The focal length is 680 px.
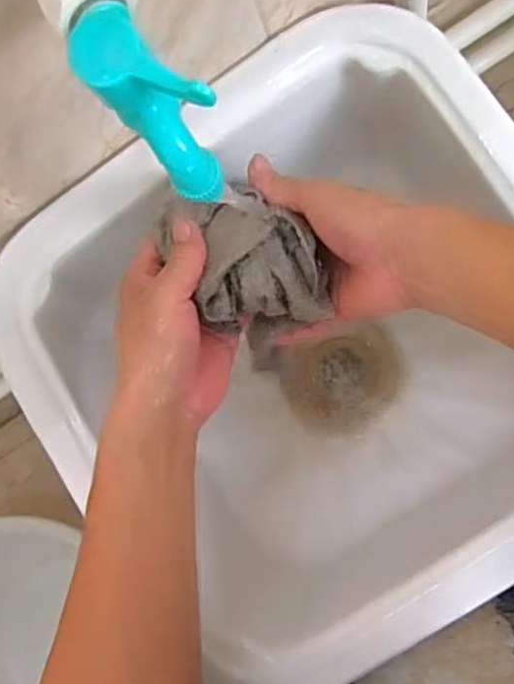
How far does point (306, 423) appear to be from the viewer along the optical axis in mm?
654

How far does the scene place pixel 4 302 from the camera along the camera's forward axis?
1.654 ft

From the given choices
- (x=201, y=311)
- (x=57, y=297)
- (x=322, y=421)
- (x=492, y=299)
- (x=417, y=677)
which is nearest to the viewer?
(x=492, y=299)

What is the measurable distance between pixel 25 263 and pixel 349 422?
1.063 ft

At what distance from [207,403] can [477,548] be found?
0.197 metres

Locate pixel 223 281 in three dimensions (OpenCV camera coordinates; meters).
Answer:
(-0.021, -0.038, 0.441)

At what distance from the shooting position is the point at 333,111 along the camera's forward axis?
0.511 metres

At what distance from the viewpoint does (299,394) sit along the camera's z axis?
0.660 m

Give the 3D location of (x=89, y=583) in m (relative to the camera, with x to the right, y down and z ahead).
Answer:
(-0.089, 0.129, 0.363)

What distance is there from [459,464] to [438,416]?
0.170ft

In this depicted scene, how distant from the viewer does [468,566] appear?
0.428 m

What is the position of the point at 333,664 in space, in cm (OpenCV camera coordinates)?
(5.0, 21.2, 43.7)

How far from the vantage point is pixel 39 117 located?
0.432m

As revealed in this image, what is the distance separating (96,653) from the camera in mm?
348

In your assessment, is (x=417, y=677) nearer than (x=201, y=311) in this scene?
No

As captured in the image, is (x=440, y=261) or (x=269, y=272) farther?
(x=269, y=272)

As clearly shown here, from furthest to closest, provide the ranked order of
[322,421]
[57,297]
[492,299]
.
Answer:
[322,421] → [57,297] → [492,299]

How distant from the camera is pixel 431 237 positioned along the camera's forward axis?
38.1cm

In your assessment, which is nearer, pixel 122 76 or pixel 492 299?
pixel 122 76

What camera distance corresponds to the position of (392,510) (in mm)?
584

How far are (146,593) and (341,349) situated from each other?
36.0cm

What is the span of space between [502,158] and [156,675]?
1.220ft

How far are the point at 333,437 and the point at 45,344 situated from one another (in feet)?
0.924
